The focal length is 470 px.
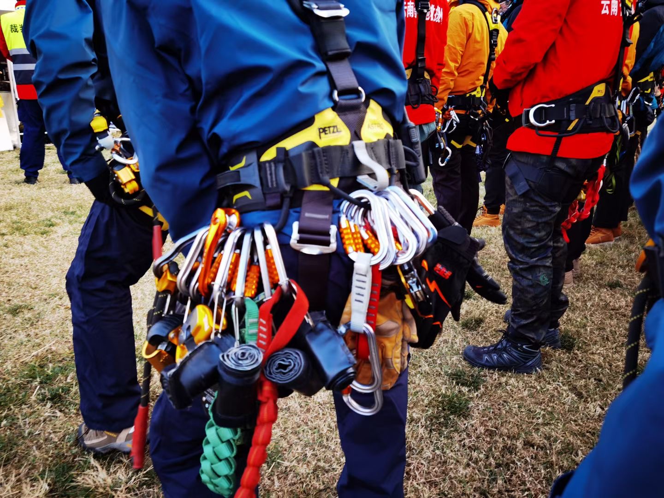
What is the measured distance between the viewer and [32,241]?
17.1ft

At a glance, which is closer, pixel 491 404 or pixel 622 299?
pixel 491 404

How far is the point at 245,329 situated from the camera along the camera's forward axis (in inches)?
47.1

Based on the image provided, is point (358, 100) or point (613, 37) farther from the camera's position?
point (613, 37)

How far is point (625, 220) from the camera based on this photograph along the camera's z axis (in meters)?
5.46

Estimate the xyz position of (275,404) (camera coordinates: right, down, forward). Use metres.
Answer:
(-0.14, 0.38, 1.16)

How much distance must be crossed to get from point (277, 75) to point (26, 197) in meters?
7.28

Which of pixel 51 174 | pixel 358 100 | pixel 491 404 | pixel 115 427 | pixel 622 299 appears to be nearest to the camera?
pixel 358 100

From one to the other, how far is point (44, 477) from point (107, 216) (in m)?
1.30

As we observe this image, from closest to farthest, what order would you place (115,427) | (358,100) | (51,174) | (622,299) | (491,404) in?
(358,100), (115,427), (491,404), (622,299), (51,174)

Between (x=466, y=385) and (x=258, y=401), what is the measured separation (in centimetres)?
201

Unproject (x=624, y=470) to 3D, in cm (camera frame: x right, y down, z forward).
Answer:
(31, 23, 49)

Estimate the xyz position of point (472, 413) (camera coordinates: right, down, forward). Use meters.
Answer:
(0.79, 0.93, 2.65)

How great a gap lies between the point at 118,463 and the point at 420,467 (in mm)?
1491

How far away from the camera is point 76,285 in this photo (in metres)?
2.09

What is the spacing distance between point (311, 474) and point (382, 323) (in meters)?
1.30

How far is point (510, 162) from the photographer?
284cm

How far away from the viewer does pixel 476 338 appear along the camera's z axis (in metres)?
3.41

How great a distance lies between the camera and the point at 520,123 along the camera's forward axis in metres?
2.87

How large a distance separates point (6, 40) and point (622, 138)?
8843 millimetres

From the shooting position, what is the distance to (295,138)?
1199 millimetres

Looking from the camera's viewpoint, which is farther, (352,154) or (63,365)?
(63,365)

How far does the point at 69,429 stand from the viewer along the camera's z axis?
2520 mm
